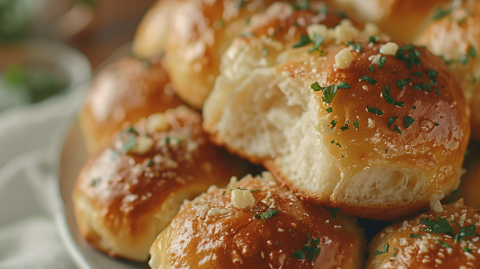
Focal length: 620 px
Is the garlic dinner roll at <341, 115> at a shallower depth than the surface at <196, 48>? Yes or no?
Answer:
yes
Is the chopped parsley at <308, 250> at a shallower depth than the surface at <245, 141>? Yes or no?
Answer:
yes
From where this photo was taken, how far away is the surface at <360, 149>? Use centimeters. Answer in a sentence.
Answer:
From the viewpoint of this photo, the surface at <360, 149> is 18.0 centimeters away.
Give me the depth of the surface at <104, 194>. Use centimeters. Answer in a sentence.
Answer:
The z-distance from the camera to the surface at <104, 194> is 21.1 centimeters.
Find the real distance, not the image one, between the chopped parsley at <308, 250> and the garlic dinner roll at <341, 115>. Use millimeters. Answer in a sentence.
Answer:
The direct distance between the chopped parsley at <308, 250> and the garlic dinner roll at <341, 115> works out to 40 millimeters.
